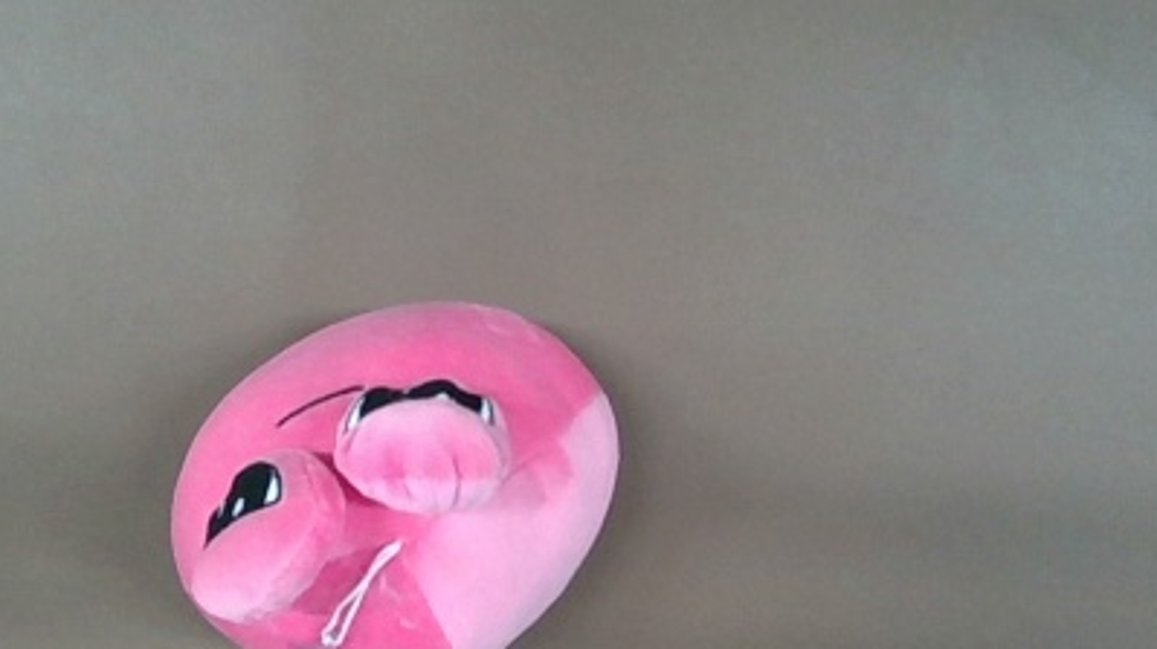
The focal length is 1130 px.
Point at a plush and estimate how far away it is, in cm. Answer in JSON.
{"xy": [395, 493], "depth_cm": 35.6}
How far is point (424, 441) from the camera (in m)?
0.349
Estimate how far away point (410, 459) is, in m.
0.350
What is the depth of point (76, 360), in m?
0.529
